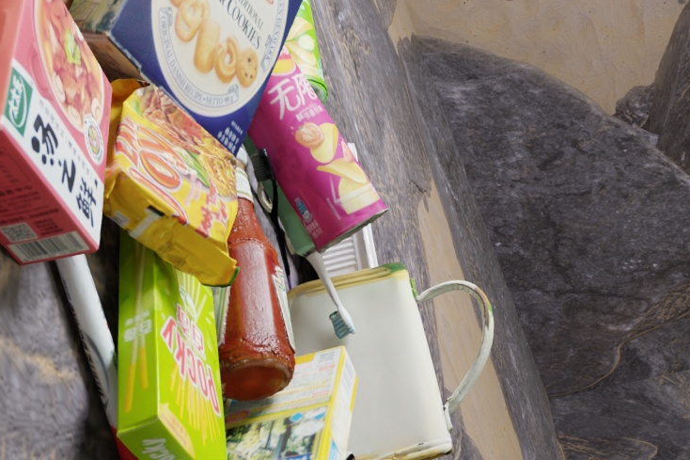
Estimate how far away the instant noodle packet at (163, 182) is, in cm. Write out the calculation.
Edge pixels: (115, 82), (230, 284)
Physical span ~ 14.1 cm
Apparent span = sqrt((230 - 115)**2 + (284 - 82)**2) = 232 px
Focal length ~ 860 px
Distance from the camera = focal length * physical span / apparent span = 860 * 14.1 / 232 = 52.3 cm
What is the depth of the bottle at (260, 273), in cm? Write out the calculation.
Edge pixels: (241, 159), (240, 401)
Physical span ~ 17.7 cm
Apparent span = sqrt((241 - 240)**2 + (401 - 159)**2) = 242 px
Distance from the camera = focal length * physical span / apparent span = 860 * 17.7 / 242 = 62.9 cm
